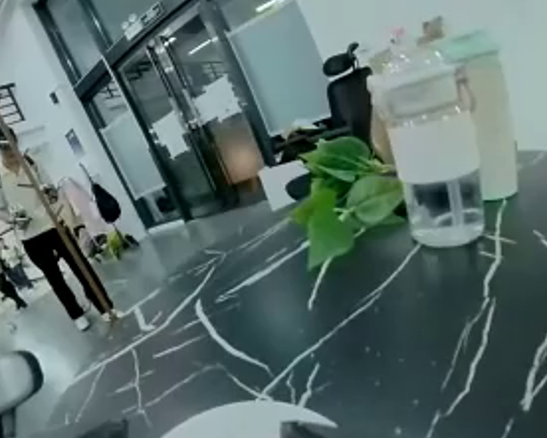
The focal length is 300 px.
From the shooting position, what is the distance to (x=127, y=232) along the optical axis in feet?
14.363

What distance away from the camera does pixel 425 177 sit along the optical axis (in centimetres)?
28.3

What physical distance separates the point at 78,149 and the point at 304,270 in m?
4.704

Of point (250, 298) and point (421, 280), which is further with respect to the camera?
point (250, 298)

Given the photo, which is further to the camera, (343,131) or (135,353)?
(343,131)

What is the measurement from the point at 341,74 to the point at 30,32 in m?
4.566

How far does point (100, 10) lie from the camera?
3444 millimetres

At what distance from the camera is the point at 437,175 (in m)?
0.277

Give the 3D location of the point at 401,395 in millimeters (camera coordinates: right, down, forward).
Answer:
(82, 100, 161)

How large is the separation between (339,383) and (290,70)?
3.480m

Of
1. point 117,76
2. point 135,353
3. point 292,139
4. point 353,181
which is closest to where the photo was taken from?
point 135,353

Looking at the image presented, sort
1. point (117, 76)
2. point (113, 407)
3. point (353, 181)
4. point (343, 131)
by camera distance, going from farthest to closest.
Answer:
1. point (117, 76)
2. point (343, 131)
3. point (353, 181)
4. point (113, 407)

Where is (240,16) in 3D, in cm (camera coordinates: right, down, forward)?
(-25.3, -225.7, 313.8)

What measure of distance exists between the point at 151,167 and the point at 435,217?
4.402 m

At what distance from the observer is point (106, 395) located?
0.230 m

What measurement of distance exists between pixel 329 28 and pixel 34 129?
14.570ft

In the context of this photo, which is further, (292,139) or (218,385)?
(292,139)

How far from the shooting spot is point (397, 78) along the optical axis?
0.263 m

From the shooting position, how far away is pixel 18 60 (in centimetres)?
352.7

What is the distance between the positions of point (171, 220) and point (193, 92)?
1.944 m

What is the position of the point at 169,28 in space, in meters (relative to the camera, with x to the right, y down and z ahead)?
(-1.138, -2.402, 3.348)

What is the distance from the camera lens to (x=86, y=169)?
12.785 ft

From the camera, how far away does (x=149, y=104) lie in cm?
380.9
